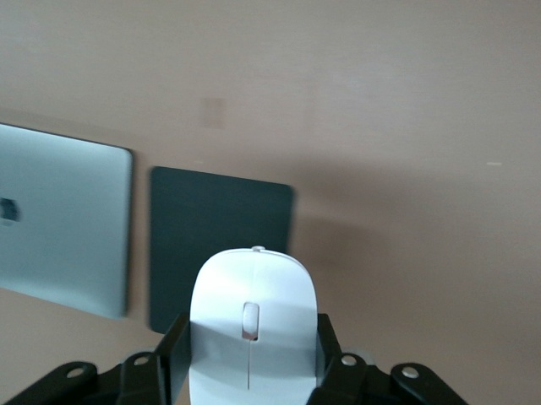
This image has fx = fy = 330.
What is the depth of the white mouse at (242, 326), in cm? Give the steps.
Physical size ≈ 5.7 cm
Edge pixels: (191, 326), (316, 326)
Size in pixels = 316 − 191 = 125 px
Depth = focal length × physical size / size in pixels = 330 × 5.7 / 125 = 15.0 cm
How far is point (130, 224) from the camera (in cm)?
37.4
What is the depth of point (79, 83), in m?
0.348
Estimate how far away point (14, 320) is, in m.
0.446
